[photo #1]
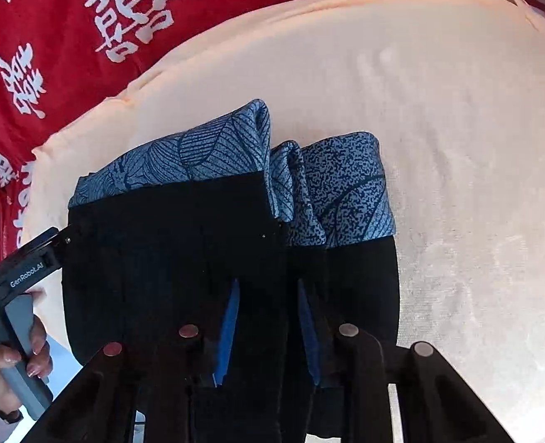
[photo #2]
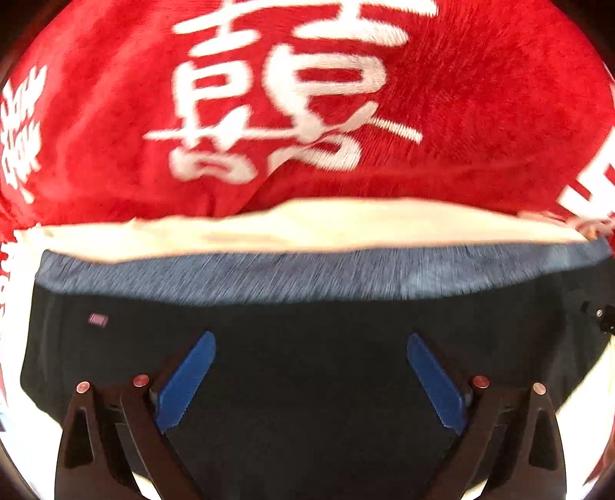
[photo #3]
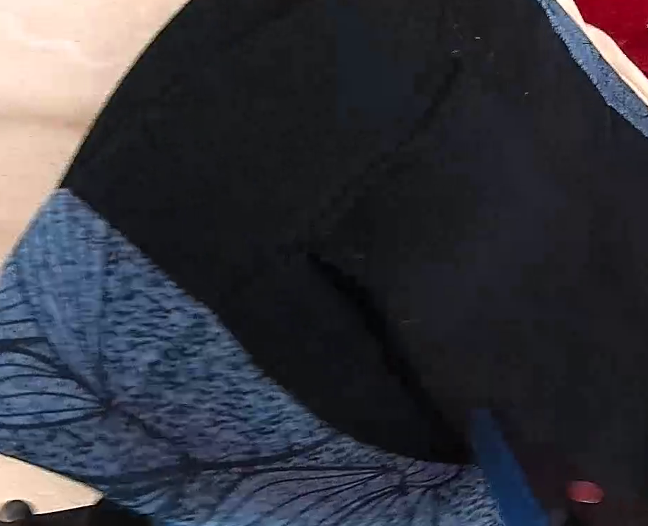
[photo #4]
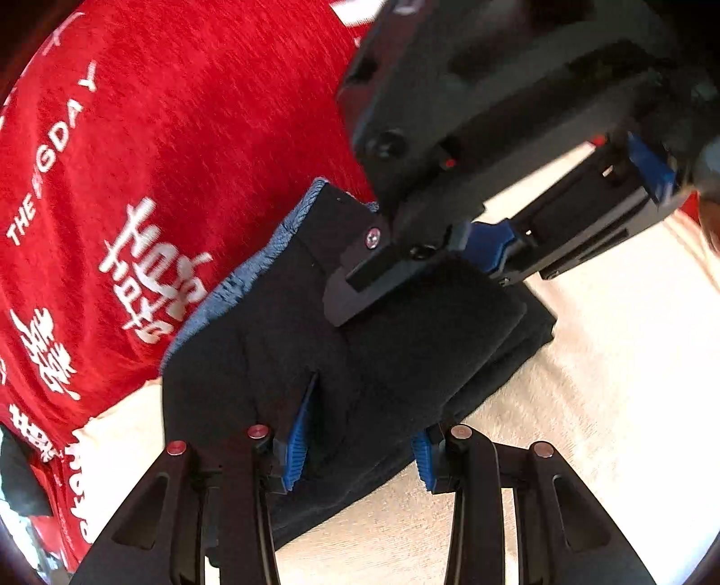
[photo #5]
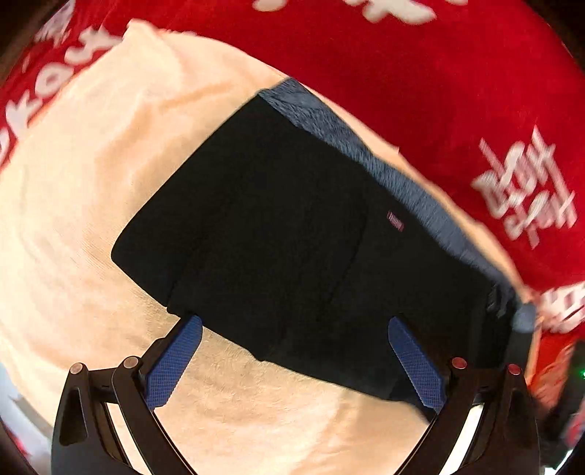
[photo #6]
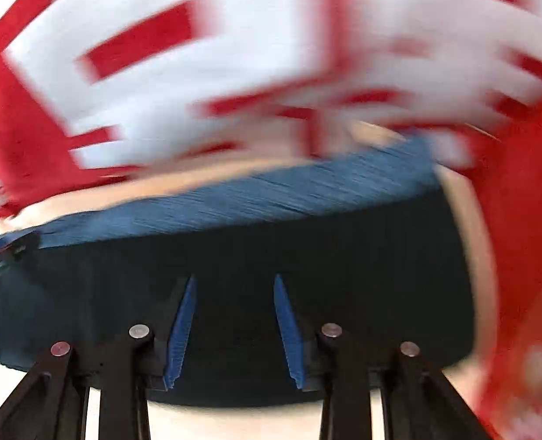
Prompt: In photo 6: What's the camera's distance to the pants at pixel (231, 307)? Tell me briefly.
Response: Estimated at 6 in.

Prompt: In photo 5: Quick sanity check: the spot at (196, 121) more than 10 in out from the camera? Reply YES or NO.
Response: NO

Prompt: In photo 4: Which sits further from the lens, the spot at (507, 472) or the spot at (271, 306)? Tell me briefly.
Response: The spot at (271, 306) lies farther out.

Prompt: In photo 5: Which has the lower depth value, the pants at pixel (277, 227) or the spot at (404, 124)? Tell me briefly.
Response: The pants at pixel (277, 227) is closer.

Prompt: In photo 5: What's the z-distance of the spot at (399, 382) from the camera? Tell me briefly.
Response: Estimated at 6 in.

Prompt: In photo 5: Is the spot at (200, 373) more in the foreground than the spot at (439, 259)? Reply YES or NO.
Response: YES

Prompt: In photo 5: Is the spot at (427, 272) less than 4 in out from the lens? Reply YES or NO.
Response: NO

